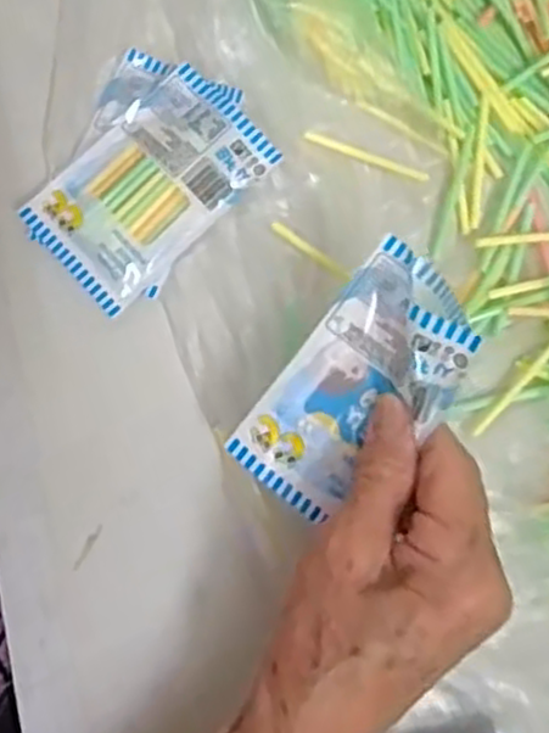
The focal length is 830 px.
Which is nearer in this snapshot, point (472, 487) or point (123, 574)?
point (472, 487)

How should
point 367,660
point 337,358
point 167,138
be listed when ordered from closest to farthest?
point 367,660, point 337,358, point 167,138

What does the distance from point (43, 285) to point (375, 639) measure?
0.191m

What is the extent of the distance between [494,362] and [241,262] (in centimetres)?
11.8

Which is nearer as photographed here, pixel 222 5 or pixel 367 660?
pixel 367 660

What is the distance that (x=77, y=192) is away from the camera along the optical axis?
1.173 feet

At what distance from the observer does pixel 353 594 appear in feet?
0.952

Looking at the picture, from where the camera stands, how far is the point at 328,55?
0.366 meters

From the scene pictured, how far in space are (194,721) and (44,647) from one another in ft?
0.215

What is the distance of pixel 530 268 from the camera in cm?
39.1

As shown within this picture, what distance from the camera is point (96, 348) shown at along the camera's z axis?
35.4 centimetres

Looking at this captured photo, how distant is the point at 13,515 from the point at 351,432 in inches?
5.69

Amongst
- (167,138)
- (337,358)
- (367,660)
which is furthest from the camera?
(167,138)

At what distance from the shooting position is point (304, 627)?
29.3 cm

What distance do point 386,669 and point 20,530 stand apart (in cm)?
15.8

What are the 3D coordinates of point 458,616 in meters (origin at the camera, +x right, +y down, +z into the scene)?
(0.053, 0.073, 0.287)

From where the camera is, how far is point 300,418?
13.05 inches

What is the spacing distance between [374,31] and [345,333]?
0.149m

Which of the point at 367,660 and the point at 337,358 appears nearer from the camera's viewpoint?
the point at 367,660

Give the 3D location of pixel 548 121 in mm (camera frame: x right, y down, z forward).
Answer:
(125, -114, 389)

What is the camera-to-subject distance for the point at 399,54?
0.379m

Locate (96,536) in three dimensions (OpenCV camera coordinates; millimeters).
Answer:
(-76, 69, 361)

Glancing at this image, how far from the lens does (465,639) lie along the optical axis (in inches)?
11.49
